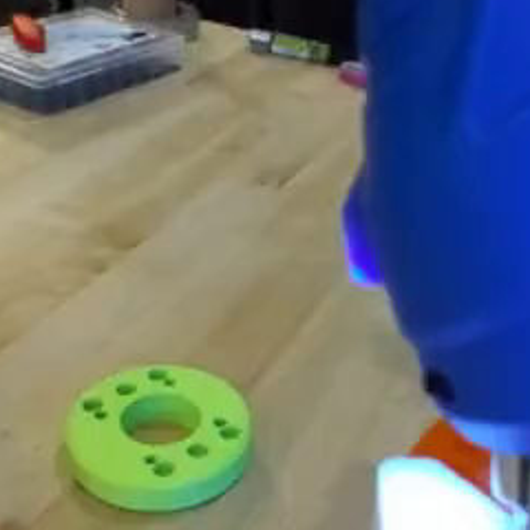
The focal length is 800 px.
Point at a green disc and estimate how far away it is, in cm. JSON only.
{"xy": [160, 420], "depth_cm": 40.7}
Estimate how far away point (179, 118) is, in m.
0.740
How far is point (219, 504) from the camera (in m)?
0.375
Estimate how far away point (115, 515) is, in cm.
36.3
